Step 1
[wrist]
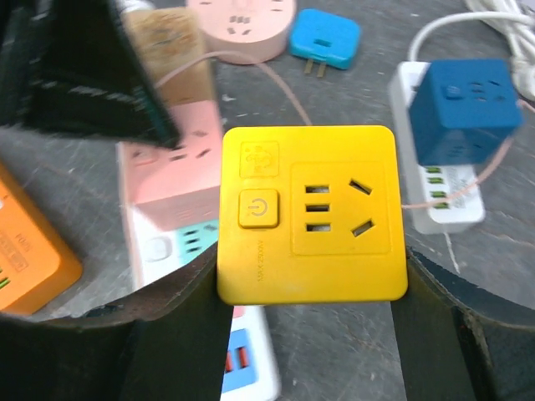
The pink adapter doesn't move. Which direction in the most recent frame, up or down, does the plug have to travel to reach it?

Up

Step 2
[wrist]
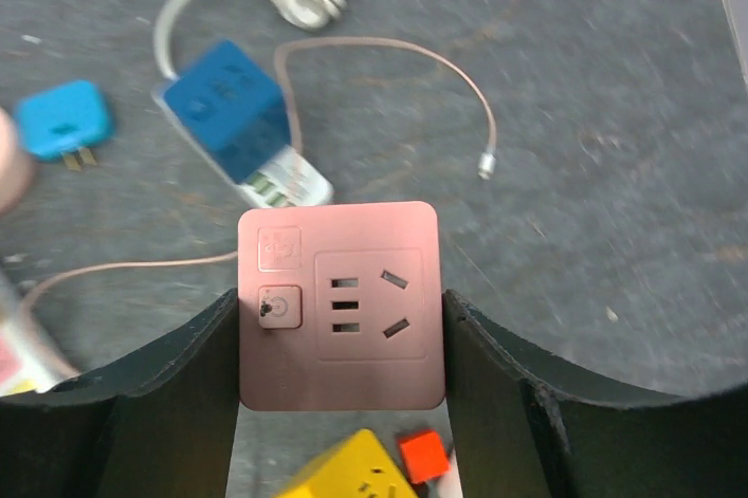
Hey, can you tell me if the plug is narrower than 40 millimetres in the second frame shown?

No

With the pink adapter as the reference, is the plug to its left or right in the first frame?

Right

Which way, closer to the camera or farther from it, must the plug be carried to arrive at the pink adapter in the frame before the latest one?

Farther

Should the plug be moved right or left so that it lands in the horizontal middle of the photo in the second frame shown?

Right

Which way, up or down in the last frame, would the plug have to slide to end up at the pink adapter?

Down

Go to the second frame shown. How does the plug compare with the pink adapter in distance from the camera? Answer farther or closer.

Farther

